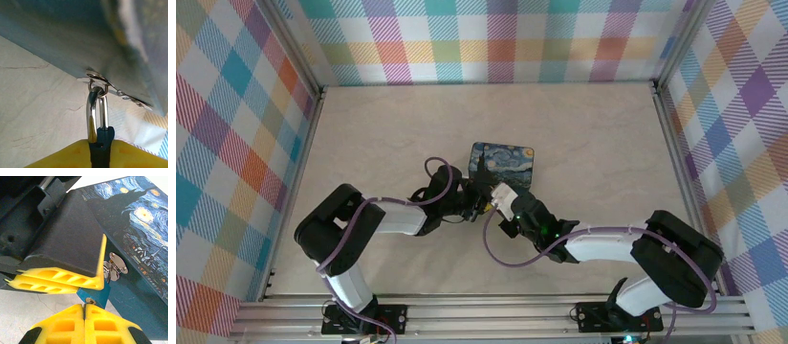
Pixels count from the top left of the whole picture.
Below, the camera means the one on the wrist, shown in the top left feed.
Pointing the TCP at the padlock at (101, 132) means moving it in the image up.
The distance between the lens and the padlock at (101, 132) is 0.089 m.
